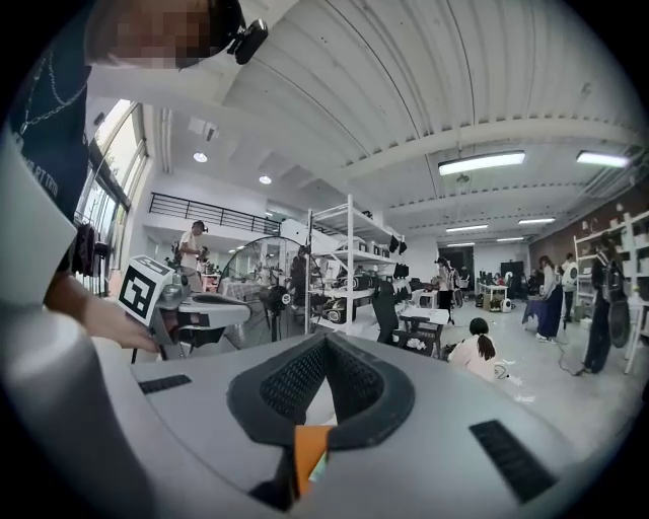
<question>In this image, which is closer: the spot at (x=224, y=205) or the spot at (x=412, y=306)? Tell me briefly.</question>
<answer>The nearer one is the spot at (x=412, y=306).</answer>
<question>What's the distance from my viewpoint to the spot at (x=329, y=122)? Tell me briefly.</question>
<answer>That's 1.47 m.</answer>
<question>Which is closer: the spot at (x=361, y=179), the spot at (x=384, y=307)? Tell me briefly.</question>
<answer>the spot at (x=384, y=307)</answer>
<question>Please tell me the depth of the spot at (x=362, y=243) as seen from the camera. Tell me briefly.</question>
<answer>The spot at (x=362, y=243) sits about 1.93 m away.</answer>
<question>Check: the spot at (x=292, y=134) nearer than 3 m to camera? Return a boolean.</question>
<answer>True</answer>
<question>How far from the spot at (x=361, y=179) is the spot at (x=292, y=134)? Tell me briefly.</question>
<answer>1.54 m</answer>
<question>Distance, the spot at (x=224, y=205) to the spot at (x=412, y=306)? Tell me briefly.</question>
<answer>About 7.72 m.</answer>
